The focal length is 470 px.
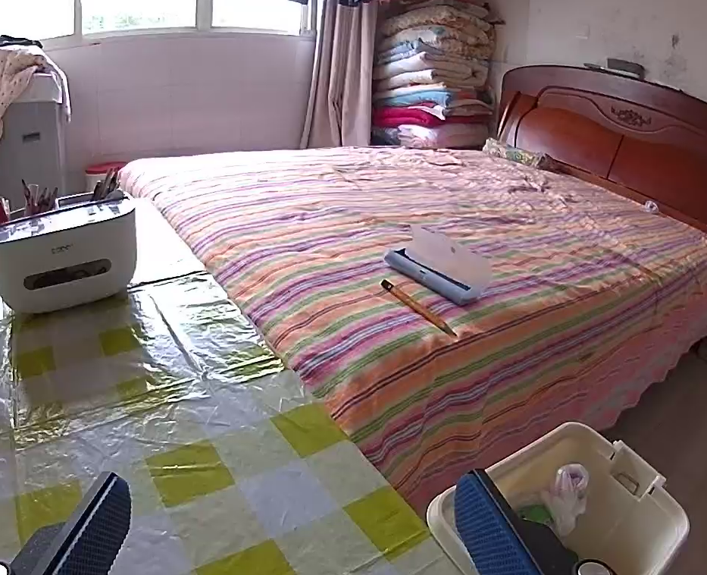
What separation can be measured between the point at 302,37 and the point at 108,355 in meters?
2.918

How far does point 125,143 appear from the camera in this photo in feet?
7.961

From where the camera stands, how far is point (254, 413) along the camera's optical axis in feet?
1.266

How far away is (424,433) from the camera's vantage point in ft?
1.677

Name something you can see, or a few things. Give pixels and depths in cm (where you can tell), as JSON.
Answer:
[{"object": "pencil", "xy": [417, 306], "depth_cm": 58.7}, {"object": "striped bed", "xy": [478, 256]}, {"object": "white organiser box", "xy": [65, 259], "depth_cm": 47.4}, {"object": "checked table", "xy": [1, 438], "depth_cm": 30.5}, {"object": "blue case", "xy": [433, 267], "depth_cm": 68.6}]

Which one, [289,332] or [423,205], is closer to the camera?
[289,332]

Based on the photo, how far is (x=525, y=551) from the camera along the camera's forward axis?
0.250 feet

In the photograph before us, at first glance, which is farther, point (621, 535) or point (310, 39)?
point (310, 39)

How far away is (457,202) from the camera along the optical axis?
116.8 cm

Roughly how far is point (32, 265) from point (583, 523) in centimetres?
67.0

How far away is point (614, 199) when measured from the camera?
1810 millimetres

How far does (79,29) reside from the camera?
2.008 meters

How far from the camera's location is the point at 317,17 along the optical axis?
2678 millimetres

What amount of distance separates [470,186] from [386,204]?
0.499 m

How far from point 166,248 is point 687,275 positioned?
1304 millimetres

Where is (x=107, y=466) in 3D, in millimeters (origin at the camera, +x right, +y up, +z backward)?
(-188, -135, -305)

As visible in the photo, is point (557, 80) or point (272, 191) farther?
point (557, 80)

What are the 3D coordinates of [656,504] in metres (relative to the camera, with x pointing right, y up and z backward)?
(0.288, -0.181, -0.329)
